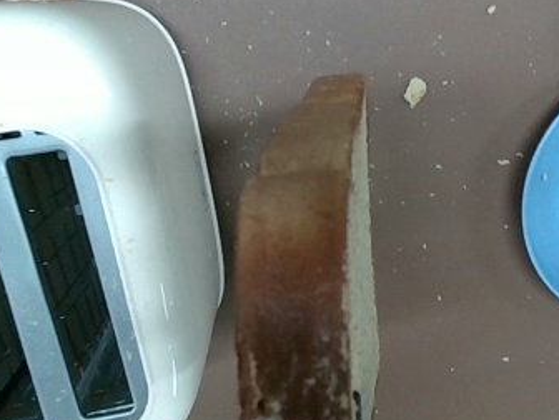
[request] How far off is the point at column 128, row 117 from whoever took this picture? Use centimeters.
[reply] 28
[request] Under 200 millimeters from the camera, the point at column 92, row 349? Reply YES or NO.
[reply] NO
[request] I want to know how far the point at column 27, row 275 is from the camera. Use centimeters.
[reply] 30
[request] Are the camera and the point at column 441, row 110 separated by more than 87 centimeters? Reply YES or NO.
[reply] NO
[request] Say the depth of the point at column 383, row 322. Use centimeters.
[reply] 48
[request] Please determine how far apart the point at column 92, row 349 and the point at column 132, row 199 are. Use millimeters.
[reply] 98
